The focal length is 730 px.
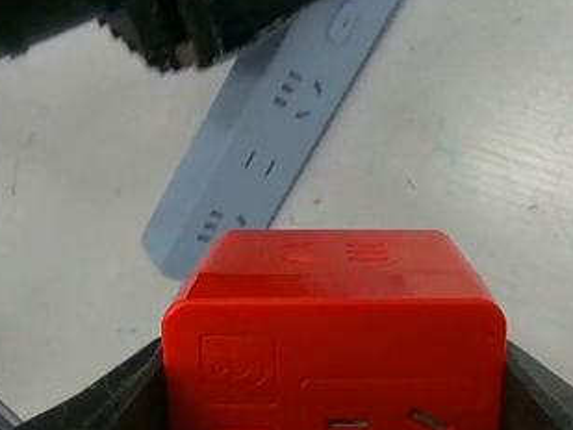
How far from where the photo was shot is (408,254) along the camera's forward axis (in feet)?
0.478

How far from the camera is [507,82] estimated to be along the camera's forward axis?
296 mm

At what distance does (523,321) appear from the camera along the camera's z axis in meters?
0.271

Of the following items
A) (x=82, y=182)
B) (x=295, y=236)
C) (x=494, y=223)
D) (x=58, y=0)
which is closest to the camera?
(x=295, y=236)

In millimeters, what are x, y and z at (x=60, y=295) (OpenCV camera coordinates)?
(-130, 47, 430)

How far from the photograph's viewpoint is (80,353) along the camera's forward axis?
410 mm

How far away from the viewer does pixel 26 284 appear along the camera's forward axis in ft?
1.476

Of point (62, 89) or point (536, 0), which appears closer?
point (536, 0)

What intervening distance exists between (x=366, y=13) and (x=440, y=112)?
2.21 inches

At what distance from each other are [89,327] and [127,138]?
108mm

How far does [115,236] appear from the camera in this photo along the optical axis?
41.3cm

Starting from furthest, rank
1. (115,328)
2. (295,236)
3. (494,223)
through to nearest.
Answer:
1. (115,328)
2. (494,223)
3. (295,236)

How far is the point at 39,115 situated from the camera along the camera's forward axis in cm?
47.6

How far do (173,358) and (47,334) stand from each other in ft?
1.094

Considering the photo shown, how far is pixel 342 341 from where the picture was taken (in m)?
0.120

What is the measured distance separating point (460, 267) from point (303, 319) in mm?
35

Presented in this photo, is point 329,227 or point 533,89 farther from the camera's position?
point 329,227

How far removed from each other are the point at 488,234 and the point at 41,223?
282 millimetres

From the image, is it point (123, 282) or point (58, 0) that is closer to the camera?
point (58, 0)

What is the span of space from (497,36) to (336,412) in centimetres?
22.5

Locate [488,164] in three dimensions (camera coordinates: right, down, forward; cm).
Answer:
(8.2, -2.1, 29.3)

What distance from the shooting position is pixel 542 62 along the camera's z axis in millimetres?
289

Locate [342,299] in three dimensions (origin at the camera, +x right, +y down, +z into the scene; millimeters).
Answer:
(9, 14, 120)
